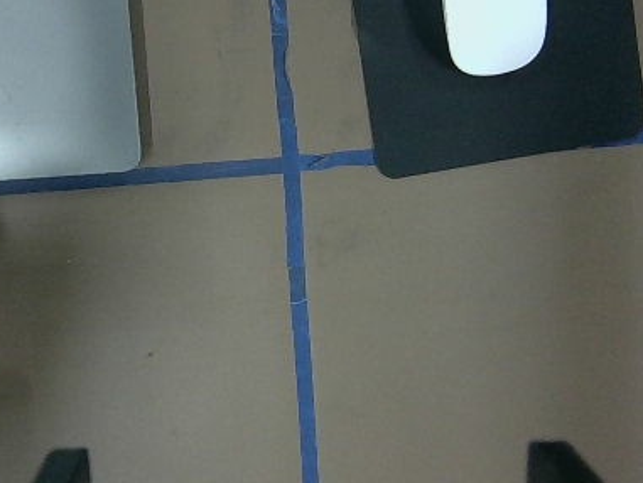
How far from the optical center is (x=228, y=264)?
1.563 ft

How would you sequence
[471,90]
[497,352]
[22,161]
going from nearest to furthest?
[22,161]
[471,90]
[497,352]

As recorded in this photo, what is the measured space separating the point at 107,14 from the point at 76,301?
17.3cm

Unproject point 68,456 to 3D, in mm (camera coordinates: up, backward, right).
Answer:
(-39, -143, -46)

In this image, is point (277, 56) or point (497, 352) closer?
point (277, 56)

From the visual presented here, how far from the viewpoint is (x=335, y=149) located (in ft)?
1.547

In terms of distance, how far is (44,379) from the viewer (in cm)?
47.6

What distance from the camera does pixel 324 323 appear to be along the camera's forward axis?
1.608 feet

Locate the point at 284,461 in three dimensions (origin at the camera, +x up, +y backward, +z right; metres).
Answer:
(-0.138, -0.503, -0.024)

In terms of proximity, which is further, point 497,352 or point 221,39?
point 497,352

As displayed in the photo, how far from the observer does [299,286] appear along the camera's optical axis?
484 millimetres

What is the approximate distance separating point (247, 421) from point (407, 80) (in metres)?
0.231

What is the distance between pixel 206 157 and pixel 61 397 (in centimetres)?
17.3

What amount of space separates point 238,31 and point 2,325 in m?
0.228

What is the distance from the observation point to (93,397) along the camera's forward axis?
1.581 ft

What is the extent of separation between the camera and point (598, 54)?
1.572 feet

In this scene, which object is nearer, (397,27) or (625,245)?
(397,27)

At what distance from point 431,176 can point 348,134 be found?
5.7cm

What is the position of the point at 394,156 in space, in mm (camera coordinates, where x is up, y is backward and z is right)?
(51, -476, 43)

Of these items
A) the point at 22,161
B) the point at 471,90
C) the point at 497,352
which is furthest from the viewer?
the point at 497,352

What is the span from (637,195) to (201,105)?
0.271 meters

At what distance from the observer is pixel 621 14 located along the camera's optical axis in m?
0.476

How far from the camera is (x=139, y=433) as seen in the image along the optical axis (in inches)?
19.26
